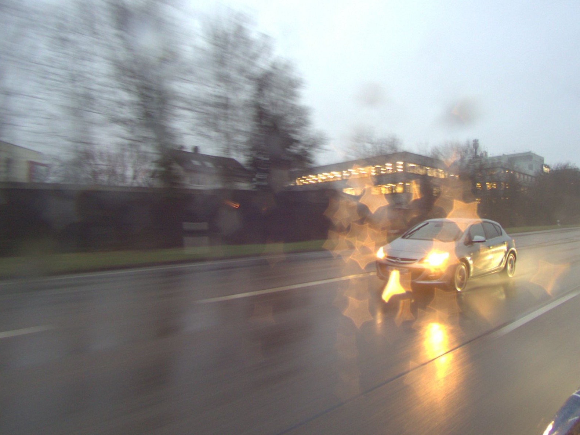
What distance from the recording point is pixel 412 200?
38.5m

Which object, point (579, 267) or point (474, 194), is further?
point (474, 194)

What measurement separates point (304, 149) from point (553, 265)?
14.8m

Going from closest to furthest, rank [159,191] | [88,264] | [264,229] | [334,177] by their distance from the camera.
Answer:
[88,264] < [159,191] < [264,229] < [334,177]

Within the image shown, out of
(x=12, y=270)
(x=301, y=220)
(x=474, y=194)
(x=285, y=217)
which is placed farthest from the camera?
(x=474, y=194)

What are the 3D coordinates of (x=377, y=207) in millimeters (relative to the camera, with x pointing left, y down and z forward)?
(-6904, -761, 28564)

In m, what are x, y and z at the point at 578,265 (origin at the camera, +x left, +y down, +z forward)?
(-8.67, 1.40, 10.92)

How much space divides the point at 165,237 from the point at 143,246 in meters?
0.94

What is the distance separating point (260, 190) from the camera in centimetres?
2262

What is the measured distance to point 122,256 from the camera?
39.5 feet

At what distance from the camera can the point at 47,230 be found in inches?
527

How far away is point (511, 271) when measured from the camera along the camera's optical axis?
8.68 metres

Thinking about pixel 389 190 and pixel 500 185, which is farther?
pixel 500 185

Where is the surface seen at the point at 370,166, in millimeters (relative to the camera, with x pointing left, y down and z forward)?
(-7339, -4505, 33232)

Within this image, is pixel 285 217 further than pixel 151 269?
Yes

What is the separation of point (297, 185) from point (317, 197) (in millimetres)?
3392

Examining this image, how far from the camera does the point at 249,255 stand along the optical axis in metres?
13.0

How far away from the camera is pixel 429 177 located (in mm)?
42361

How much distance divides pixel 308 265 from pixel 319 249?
4.82 meters

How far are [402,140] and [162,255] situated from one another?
27.2 meters

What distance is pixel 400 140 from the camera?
105 feet

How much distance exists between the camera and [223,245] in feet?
52.9

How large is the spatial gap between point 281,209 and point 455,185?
94.2 feet
